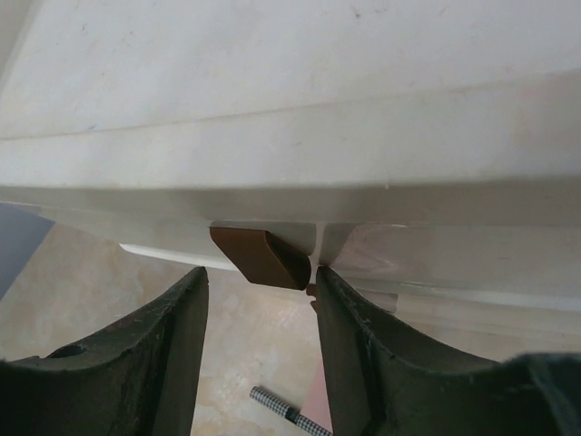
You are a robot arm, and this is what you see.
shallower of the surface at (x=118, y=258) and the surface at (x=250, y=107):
The surface at (x=250, y=107)
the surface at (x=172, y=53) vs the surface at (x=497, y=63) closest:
The surface at (x=497, y=63)
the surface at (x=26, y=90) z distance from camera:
14.3 cm
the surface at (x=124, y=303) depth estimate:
41.3 cm
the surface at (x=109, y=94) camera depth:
11.9 cm
